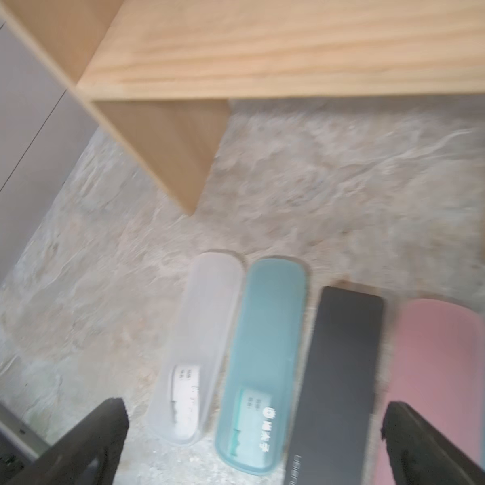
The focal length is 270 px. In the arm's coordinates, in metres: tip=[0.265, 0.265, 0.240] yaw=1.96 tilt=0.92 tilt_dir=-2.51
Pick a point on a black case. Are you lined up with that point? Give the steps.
Black case: at (343, 357)
Going straight down, the gripper lands at: (316, 395)
Error right in the image ≈ 0.031 m
Error up in the image ≈ 0.034 m
Image right, in the arm's axes = (cos(yaw), sin(yaw)) = (cos(1.96), sin(1.96)) = (-0.379, 0.925)
Image up, in the arm's axes = (-sin(yaw), cos(yaw)) = (-0.925, -0.379)
Move = error right × image right + error up × image up = 0.031 × (-0.379, 0.925) + 0.034 × (-0.925, -0.379) = (-0.043, 0.016) m
Goal = tip + move = (0.265, 0.265) + (-0.043, 0.016) = (0.222, 0.281) m
Length of the move = √((-0.043)² + 0.016²) = 0.046 m
Lined up (within 0.02 m)? 0.046 ≥ 0.02, so no
